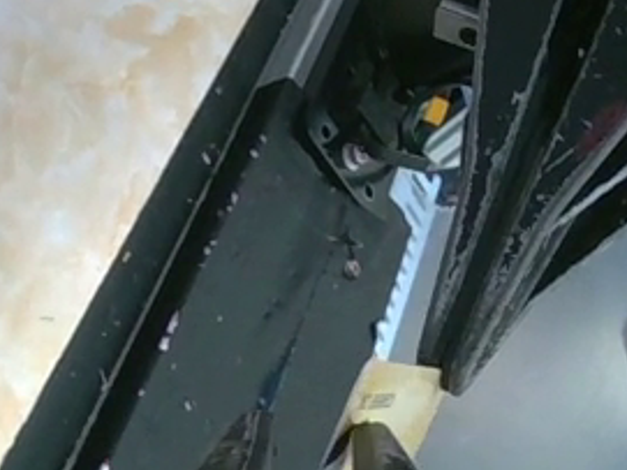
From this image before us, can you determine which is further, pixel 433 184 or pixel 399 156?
pixel 433 184

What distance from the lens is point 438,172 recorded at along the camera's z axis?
554 millimetres

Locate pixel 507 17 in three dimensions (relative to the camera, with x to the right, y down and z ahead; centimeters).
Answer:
(3.6, -4.0, 18.9)

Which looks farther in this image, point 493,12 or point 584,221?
point 584,221

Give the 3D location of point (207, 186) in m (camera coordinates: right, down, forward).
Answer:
(-0.044, -0.019, 0.416)

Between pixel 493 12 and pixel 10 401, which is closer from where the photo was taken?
pixel 493 12

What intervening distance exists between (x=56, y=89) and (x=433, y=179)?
26.4 cm

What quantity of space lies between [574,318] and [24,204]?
467mm

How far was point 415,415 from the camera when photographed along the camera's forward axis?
19.7 cm

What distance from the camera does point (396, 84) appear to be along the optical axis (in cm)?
50.7

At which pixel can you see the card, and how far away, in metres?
(394, 397), 0.196 metres

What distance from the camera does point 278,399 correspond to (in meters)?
0.42

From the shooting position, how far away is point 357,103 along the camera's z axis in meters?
0.48

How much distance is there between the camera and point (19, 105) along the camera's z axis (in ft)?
1.10

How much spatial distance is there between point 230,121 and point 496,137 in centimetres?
25.2

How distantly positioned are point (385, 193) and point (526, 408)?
0.658 ft

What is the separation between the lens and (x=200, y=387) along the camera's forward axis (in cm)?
38.5

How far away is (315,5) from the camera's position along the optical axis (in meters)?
0.48
